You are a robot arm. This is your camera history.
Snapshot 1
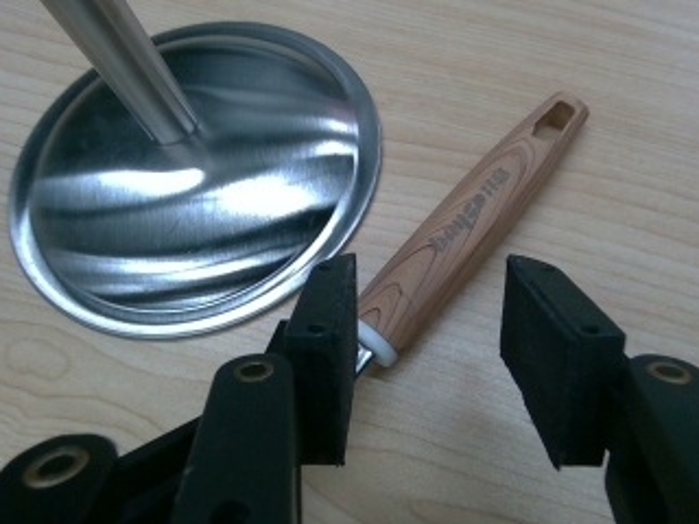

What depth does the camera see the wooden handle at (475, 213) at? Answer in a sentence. The camera sees the wooden handle at (475, 213) at a depth of 14.8 centimeters.
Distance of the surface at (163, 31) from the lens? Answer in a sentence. The surface at (163, 31) sits 22.7 centimeters from the camera.
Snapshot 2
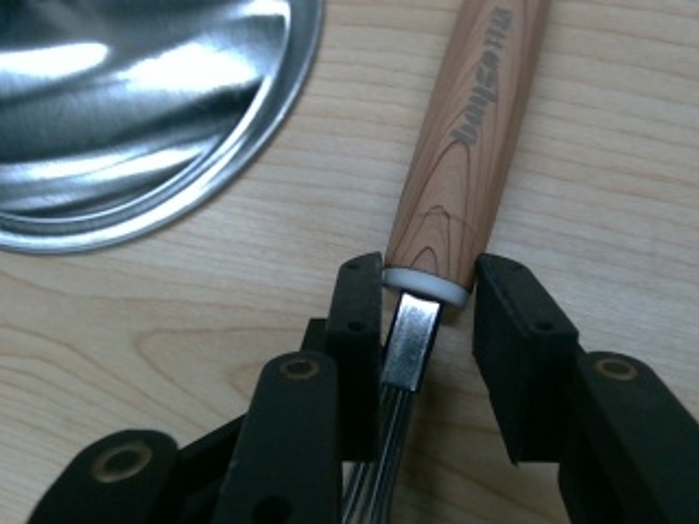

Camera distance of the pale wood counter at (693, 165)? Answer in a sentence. Measured from the camera, the pale wood counter at (693, 165) is 11.3 centimeters away.
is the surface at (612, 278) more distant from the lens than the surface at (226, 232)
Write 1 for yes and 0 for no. 0
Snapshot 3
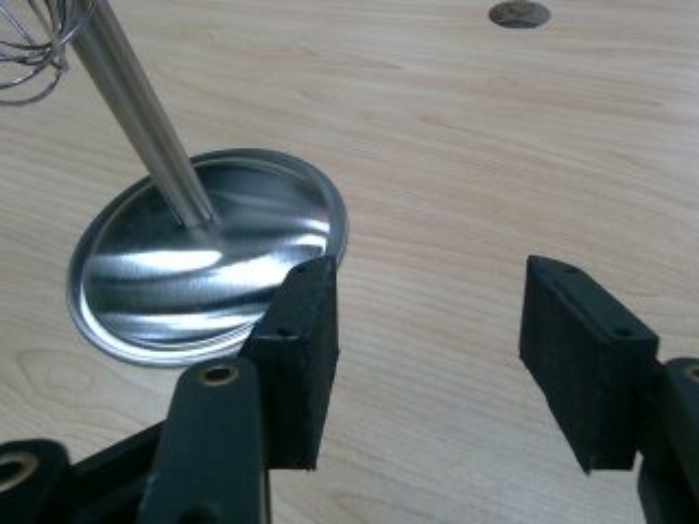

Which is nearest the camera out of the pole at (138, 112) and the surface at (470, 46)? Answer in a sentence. In the depth comparison of the pole at (138, 112) and the surface at (470, 46), the closer one is the pole at (138, 112).
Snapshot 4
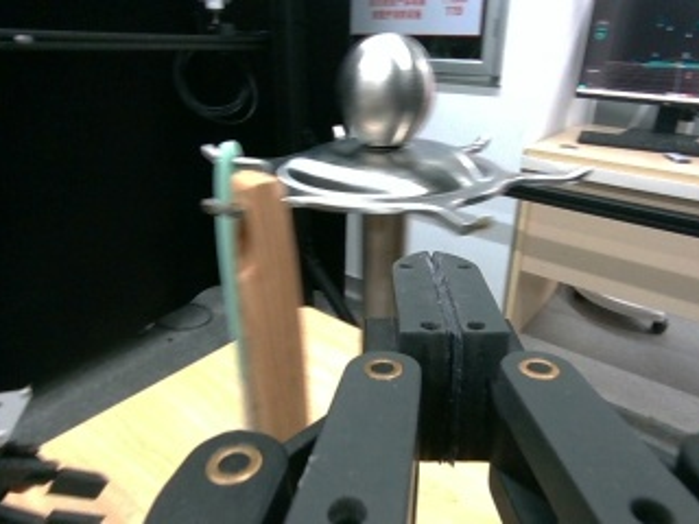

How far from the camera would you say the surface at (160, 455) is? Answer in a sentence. From the viewpoint of this photo, the surface at (160, 455) is 55.5 centimeters away.
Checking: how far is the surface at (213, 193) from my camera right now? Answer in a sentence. The camera is separated from the surface at (213, 193) by 169.6 centimeters.
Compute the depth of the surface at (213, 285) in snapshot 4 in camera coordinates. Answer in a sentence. The estimated depth of the surface at (213, 285) in snapshot 4 from the camera is 183.2 centimeters.
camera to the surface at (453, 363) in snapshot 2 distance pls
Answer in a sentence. The distance from the camera to the surface at (453, 363) in snapshot 2 is 11.4 centimeters.
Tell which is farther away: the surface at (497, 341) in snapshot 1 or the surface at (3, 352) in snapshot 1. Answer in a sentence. Between the surface at (3, 352) in snapshot 1 and the surface at (497, 341) in snapshot 1, the one that lies farther from the camera is the surface at (3, 352) in snapshot 1.
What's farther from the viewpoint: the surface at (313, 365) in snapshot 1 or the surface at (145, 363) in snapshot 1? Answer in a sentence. From the camera's viewpoint, the farther of the surface at (313, 365) in snapshot 1 and the surface at (145, 363) in snapshot 1 is the surface at (145, 363) in snapshot 1.
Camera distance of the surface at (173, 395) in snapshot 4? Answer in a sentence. The surface at (173, 395) in snapshot 4 sits 64.6 centimeters from the camera.
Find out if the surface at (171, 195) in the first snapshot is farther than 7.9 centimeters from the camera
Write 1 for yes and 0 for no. 1
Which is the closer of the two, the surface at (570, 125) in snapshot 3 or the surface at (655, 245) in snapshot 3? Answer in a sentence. Looking at the surface at (570, 125) in snapshot 3 and the surface at (655, 245) in snapshot 3, what sits nearer the lens is the surface at (655, 245) in snapshot 3.
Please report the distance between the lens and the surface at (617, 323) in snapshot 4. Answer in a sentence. The surface at (617, 323) in snapshot 4 appears at a camera distance of 180.0 centimeters.
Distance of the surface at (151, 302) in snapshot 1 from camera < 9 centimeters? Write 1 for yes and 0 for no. 0
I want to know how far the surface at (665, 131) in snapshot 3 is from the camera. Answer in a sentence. The surface at (665, 131) in snapshot 3 appears at a camera distance of 26.6 centimeters.
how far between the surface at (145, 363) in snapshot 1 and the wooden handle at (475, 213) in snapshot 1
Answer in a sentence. A string stretched from the surface at (145, 363) in snapshot 1 to the wooden handle at (475, 213) in snapshot 1 would measure 11.9 centimeters.
